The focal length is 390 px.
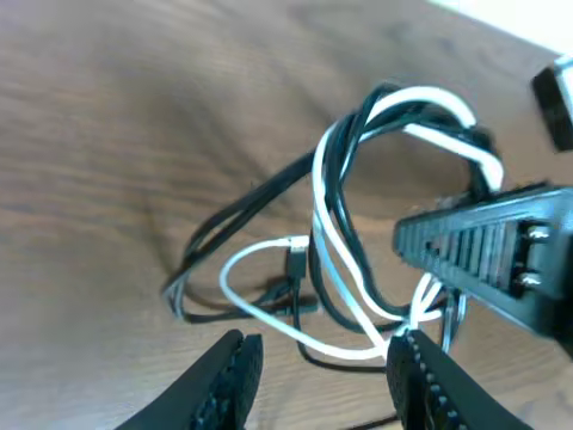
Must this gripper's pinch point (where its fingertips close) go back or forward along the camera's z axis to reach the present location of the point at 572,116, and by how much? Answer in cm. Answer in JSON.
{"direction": "forward", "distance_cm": 6.6}

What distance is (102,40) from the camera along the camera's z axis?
31.8 cm

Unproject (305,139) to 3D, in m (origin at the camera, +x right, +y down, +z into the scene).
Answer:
(0.018, -0.072, 0.369)

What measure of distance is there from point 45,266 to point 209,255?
101 millimetres

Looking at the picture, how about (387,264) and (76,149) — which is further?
(387,264)

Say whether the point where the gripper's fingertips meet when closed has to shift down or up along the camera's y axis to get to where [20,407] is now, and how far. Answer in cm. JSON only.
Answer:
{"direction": "down", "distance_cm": 7.6}

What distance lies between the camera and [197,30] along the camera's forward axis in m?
0.355

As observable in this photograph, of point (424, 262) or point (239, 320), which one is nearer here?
point (424, 262)

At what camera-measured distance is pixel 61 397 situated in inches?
9.61

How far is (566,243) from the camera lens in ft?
0.489

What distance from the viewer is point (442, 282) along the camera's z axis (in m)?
0.179

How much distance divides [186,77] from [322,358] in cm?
26.1

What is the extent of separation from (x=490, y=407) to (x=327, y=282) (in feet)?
0.918

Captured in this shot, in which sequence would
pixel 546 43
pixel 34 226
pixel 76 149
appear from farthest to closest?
pixel 546 43, pixel 76 149, pixel 34 226

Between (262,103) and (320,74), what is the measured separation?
82mm

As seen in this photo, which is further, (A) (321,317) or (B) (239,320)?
(A) (321,317)

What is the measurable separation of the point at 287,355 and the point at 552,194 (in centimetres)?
22.3

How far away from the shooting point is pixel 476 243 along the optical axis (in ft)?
0.551

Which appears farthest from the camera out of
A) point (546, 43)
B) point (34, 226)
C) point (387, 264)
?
point (546, 43)

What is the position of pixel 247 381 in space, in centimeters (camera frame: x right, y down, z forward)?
(-0.9, 3.9, 9.2)

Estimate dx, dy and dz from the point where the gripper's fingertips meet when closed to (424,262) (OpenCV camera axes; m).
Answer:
(0.057, -0.011, 0.086)

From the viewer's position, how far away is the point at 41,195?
270mm

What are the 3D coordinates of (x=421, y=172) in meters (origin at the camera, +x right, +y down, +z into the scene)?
(0.152, -0.047, 0.422)

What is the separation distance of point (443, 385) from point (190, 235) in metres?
0.255

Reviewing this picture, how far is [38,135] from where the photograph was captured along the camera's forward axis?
0.280 m

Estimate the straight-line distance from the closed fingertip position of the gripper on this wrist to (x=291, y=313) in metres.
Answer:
0.225

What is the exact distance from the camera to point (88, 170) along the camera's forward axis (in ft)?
0.939
